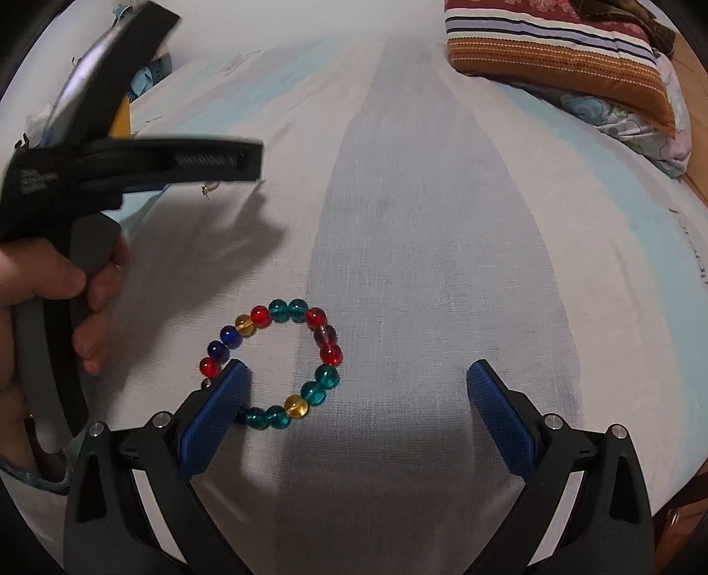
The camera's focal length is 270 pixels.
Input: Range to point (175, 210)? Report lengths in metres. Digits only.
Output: 0.172
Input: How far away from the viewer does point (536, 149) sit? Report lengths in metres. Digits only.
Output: 0.237
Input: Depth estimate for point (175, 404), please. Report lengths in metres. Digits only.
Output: 0.100
